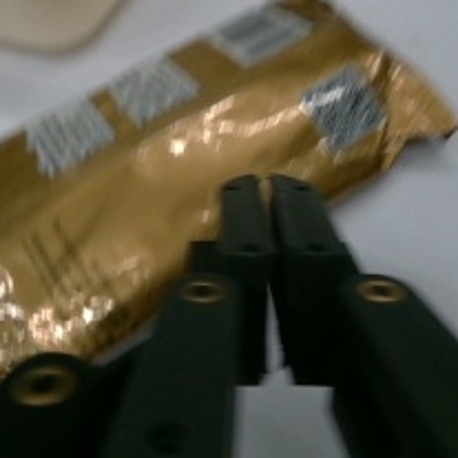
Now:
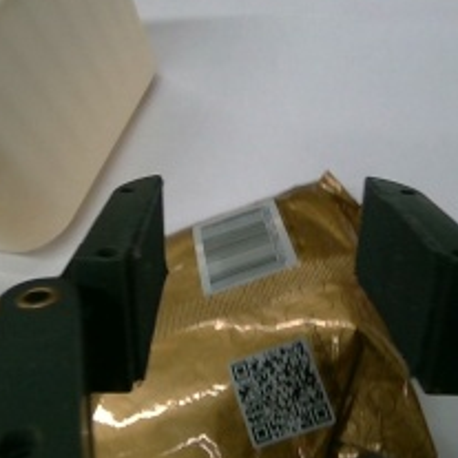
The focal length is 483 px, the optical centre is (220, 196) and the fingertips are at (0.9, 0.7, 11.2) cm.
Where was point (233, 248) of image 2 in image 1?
[254, 31]
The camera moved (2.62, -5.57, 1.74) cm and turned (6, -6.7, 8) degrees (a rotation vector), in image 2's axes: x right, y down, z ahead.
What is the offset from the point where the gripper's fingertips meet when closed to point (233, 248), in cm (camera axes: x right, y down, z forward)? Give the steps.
Match in image 1: (254, 31)
Lens distortion: small
Corrected for the turn = (254, 31) rotated by (-6, 6.7, -8) degrees = (290, 77)
Parallax in y = 77 − 248 = -171 px
Pixels from centre = 77 − 196 = -119 px
Depth = (focal length × move down − pixels from centre × move ahead) ÷ parallax = (483 × (-5.57) − (-119) × 1.74) ÷ (-171) = (-2690.31 − (-207.06)) ÷ (-171) = -2483.25 ÷ (-171) = 14.5 cm
Right of the camera = (x − centre x) × depth ÷ focal length = (233 − 220) × 14.5 ÷ 483 = 0.4 cm
Down from the camera = (y − centre y) × depth ÷ focal length = (248 − 196) × 14.5 ÷ 483 = 1.6 cm
Offset = (right, down, depth) − fingertips = (0.4, 1.6, 14.5) − (0.9, 0.7, 11.2) = (-0.5, 0.9, 3.3) cm
Between the fingers? no
